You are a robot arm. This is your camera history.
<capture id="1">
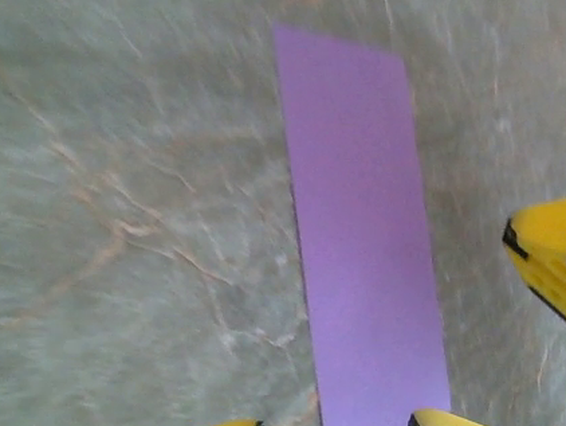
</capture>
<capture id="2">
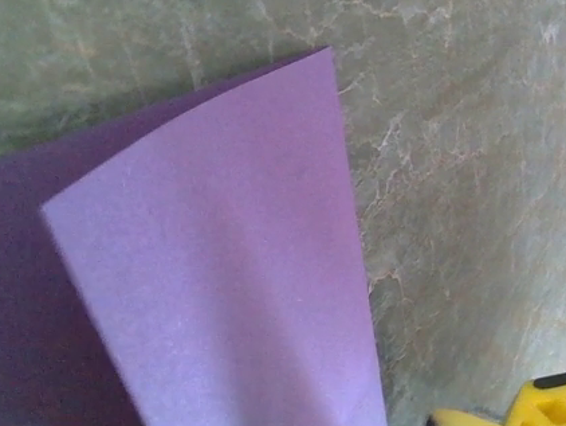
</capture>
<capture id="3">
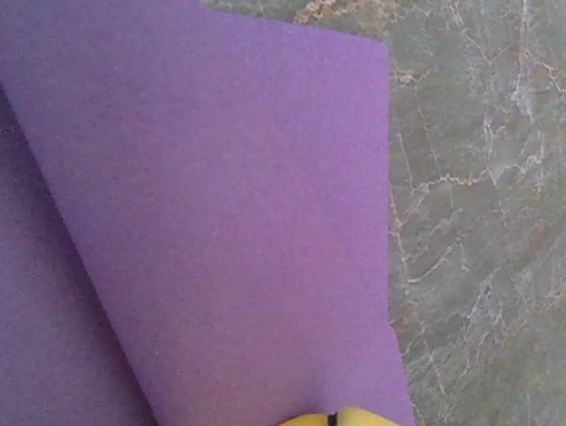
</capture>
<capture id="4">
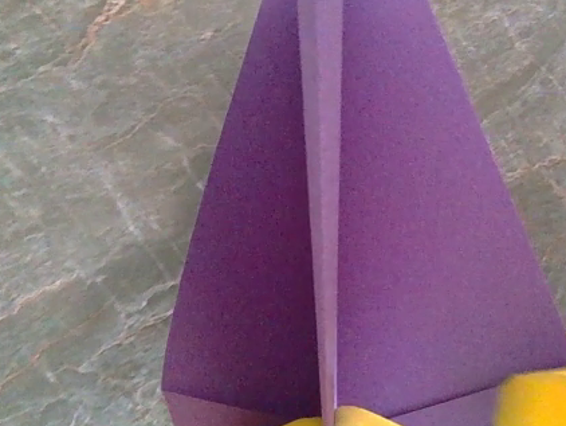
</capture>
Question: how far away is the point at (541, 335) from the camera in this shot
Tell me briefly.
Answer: Estimated at 4 in.

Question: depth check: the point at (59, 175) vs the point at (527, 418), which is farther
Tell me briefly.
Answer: The point at (59, 175) is more distant.

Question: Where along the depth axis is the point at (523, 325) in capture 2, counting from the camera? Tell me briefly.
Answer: Estimated at 12 in.

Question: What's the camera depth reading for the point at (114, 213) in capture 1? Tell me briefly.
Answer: Its depth is about 7 in.

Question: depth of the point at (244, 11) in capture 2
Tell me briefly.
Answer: Looks like 4 in.

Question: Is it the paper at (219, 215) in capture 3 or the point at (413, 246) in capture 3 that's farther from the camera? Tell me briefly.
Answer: Farther: the point at (413, 246) in capture 3

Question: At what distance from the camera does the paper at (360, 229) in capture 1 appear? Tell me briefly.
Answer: About 10 in from the camera.

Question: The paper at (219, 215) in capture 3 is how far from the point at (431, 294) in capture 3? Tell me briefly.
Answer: Approximately 3 in.

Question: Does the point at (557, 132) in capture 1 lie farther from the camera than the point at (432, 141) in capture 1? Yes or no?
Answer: Yes

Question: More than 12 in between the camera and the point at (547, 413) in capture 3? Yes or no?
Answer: No

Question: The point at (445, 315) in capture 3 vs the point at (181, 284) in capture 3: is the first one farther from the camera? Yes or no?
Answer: Yes

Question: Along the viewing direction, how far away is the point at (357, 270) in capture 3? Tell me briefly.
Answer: Around 4 in.

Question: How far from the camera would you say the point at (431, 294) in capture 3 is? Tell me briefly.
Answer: 5 in or so.

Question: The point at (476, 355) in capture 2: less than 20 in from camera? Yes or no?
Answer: Yes

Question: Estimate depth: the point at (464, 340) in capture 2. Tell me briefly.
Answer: Its depth is about 9 in.

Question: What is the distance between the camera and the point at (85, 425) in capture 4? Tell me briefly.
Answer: About 5 in from the camera.

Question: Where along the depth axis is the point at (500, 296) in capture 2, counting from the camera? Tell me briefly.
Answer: The camera is 11 in from the point at (500, 296) in capture 2.

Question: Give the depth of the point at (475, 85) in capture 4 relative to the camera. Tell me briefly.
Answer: Maybe 7 in.

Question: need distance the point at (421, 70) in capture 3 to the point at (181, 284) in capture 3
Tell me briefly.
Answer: roughly 3 in

